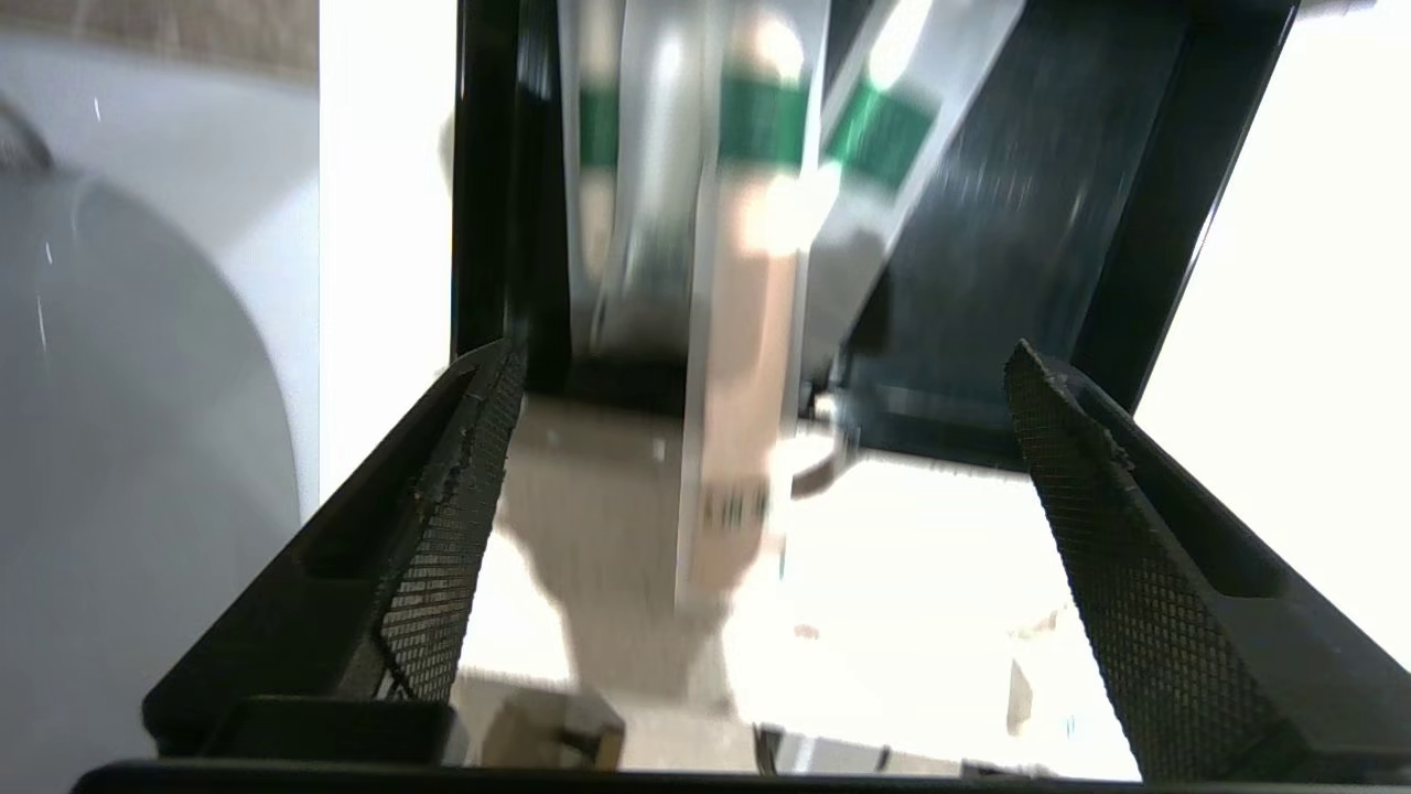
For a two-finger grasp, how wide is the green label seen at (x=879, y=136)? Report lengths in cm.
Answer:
about 2.5 centimetres
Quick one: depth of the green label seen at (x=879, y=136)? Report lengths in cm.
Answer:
about 21.1 centimetres
